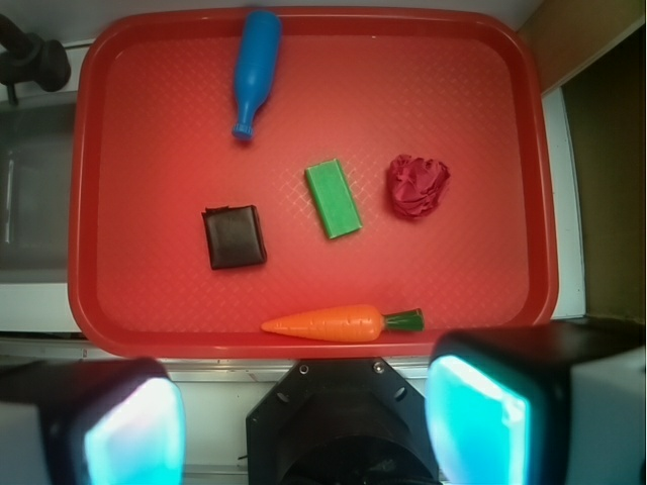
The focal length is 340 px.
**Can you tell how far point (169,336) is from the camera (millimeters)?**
278 millimeters

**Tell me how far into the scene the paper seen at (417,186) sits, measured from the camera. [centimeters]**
27 centimeters

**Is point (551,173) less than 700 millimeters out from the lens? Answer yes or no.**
yes

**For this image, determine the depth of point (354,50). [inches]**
12 inches

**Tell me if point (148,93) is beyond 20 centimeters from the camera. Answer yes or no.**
yes

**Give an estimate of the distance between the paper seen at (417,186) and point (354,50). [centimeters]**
15 centimeters

